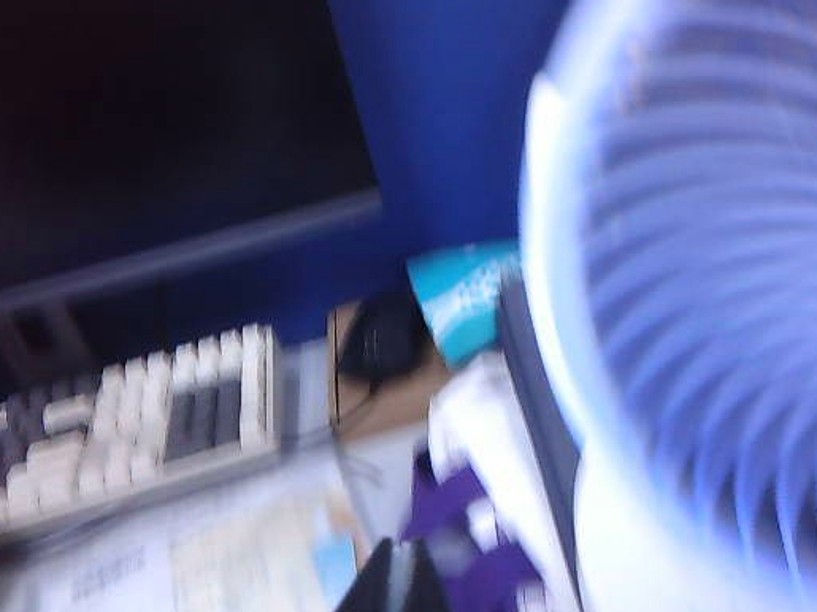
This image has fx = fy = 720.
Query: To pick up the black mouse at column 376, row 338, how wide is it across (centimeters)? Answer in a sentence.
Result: The breadth of the black mouse at column 376, row 338 is about 7.8 centimeters.
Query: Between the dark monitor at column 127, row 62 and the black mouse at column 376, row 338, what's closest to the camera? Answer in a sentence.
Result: The nearer to the camera, of the dark monitor at column 127, row 62 and the black mouse at column 376, row 338, is the dark monitor.
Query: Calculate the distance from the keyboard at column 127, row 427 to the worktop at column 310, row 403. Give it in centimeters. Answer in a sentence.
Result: A straight line from the keyboard at column 127, row 427 to the worktop at column 310, row 403 would be 14.5 centimeters long.
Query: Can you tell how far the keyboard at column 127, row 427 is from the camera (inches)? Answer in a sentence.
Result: The camera is separated from the keyboard at column 127, row 427 by 23.0 inches.
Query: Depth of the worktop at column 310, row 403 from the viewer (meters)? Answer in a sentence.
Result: Seen from the camera, the worktop at column 310, row 403 lies at a depth of 0.601 meters.
